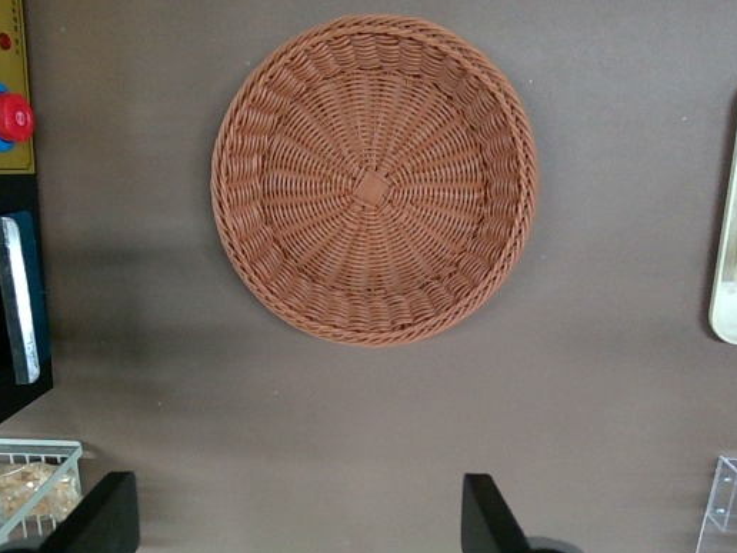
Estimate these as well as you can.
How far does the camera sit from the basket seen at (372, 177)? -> The basket seen at (372, 177) has a depth from the camera of 543 millimeters.
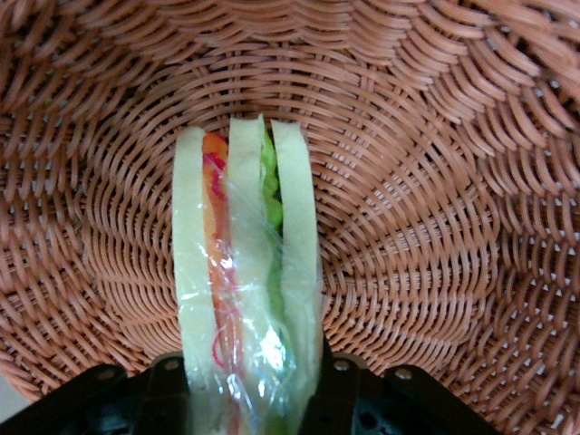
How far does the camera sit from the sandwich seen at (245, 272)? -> The sandwich seen at (245, 272) has a depth from the camera of 113 millimeters.
